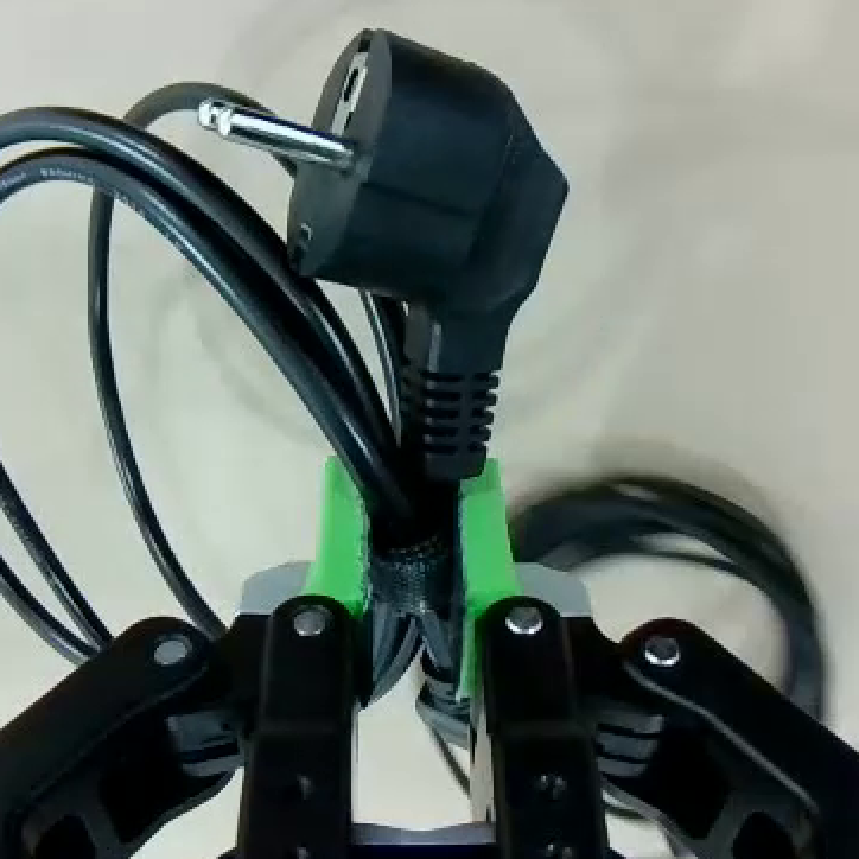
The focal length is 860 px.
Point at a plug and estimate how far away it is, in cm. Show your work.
Location: (428, 188)
Edge pixels: (350, 284), (552, 159)
Size in pixels = √((552 - 350)² + (284 - 159)²) = 238 px
Physical size ≈ 3.4 cm
Depth = focal length × physical size / size in pixels = 860 × 3.4 / 238 = 12.3 cm
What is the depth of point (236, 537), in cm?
31.5
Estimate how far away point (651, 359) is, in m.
0.259
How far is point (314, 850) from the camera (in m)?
0.074
